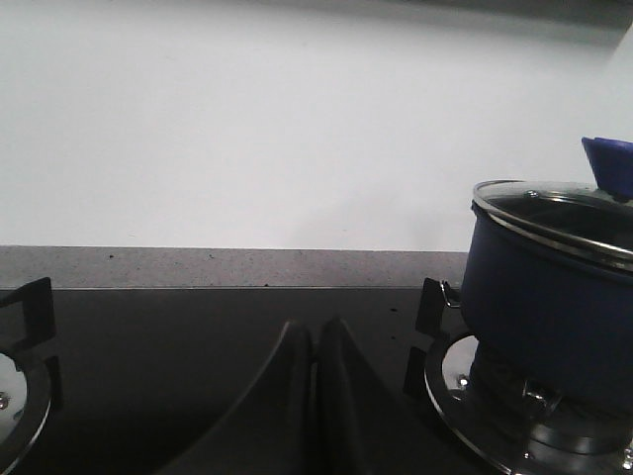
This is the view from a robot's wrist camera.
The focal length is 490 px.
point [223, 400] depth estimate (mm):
335
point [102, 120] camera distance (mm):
471
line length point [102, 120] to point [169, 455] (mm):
319
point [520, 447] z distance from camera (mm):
309
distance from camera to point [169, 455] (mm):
289
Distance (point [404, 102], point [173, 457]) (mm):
400
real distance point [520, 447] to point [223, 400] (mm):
195
